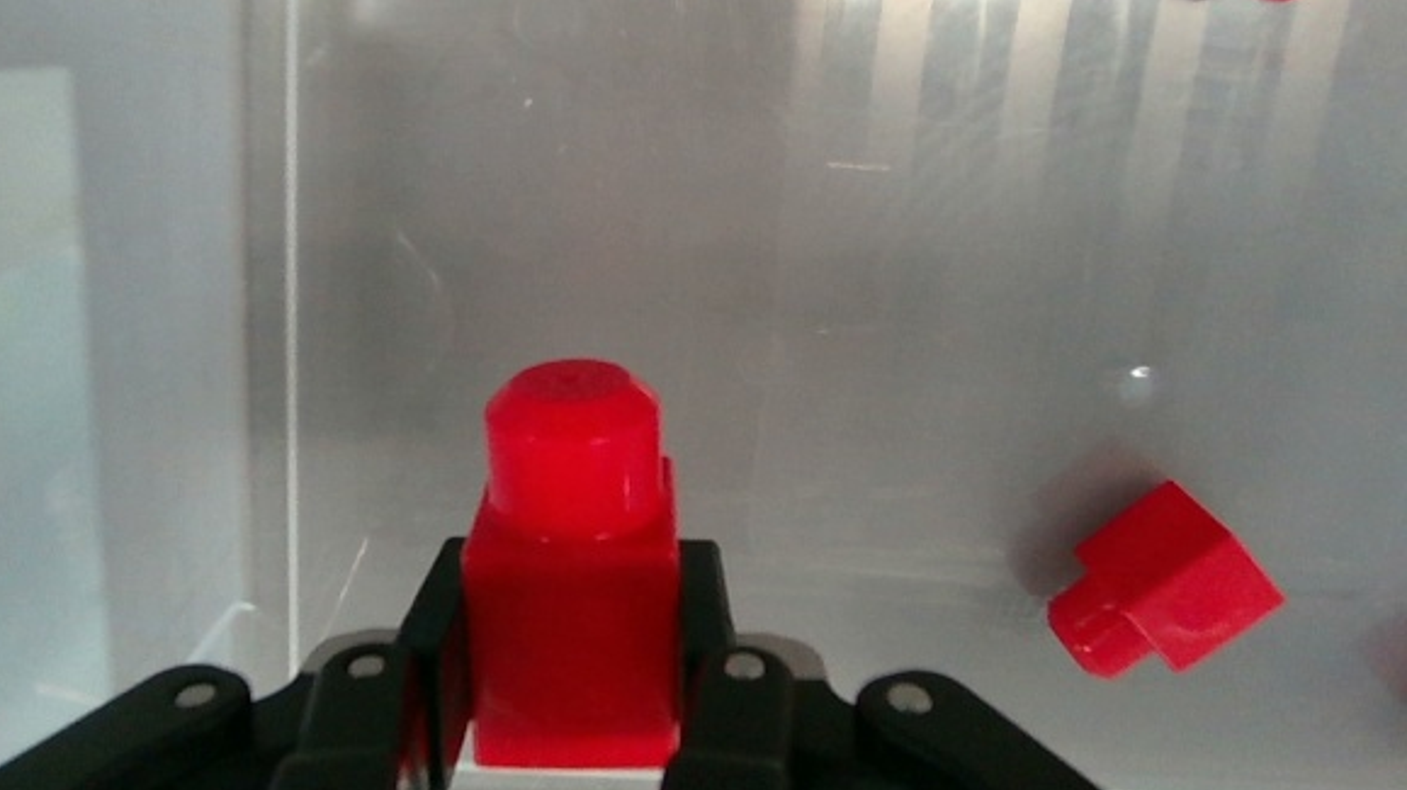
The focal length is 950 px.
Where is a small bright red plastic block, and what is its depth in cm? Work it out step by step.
Position in the image: (567, 579)
Opposite edges: (571, 360), (571, 769)
Size in pixels = 769 − 360 = 409 px
Real size ≈ 5.9 cm
Depth = focal length × real size / size in pixels = 950 × 5.9 / 409 = 13.7 cm
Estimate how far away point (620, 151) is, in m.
0.252
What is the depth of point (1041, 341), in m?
0.273
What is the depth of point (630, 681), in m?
0.131
